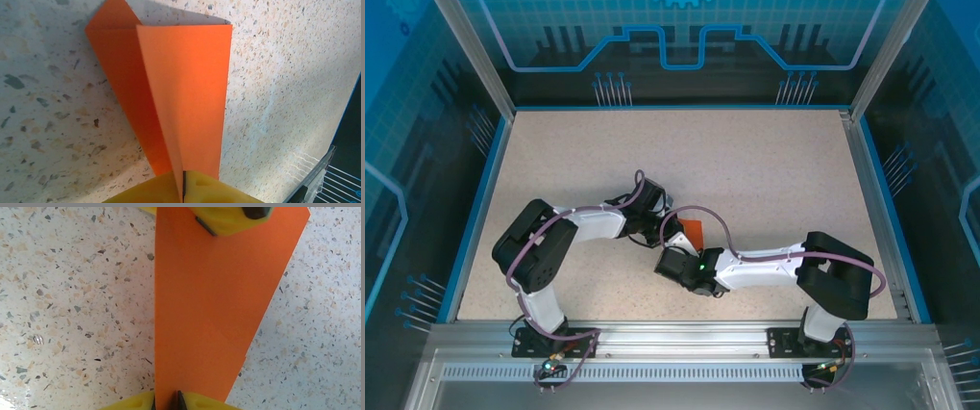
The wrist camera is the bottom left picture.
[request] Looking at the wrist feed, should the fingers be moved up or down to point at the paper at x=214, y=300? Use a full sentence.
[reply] To aim directly at the paper at x=214, y=300, the end effector must shift, in its own camera frame, up.
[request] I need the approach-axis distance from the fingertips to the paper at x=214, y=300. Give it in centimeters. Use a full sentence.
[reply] The remaining forward travel before the fingers are even with the paper at x=214, y=300 is 3.7 centimetres.
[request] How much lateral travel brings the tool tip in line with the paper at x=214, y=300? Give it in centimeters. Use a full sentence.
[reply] The TCP must translate sideways to align with the paper at x=214, y=300, by 2.1 centimetres right.
